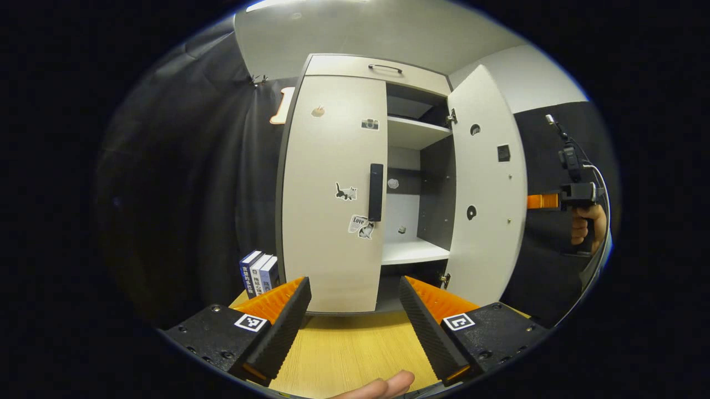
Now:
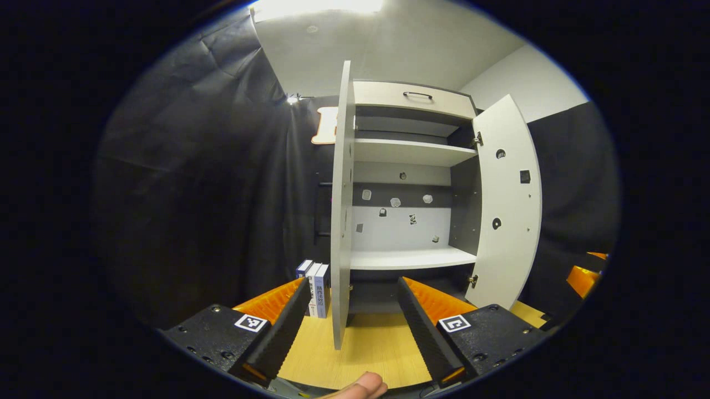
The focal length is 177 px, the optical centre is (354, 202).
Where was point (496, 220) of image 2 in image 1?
[470, 209]
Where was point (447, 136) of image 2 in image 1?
[419, 116]
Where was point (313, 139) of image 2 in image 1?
[271, 119]
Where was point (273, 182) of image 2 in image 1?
[226, 165]
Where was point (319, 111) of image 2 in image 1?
[283, 91]
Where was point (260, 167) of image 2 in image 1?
[212, 148]
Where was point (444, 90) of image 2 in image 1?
[417, 67]
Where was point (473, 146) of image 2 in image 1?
[447, 125]
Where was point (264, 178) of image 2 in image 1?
[216, 161]
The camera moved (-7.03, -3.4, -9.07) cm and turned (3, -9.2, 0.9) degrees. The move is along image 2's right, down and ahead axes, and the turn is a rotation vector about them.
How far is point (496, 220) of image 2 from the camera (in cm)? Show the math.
In image 1: (470, 209)
Lens distortion: too large to triangulate
Estimated depth ≈ 41.9 cm
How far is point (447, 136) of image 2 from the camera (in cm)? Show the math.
In image 1: (419, 116)
Lens distortion: too large to triangulate
Estimated depth ≈ 75.2 cm
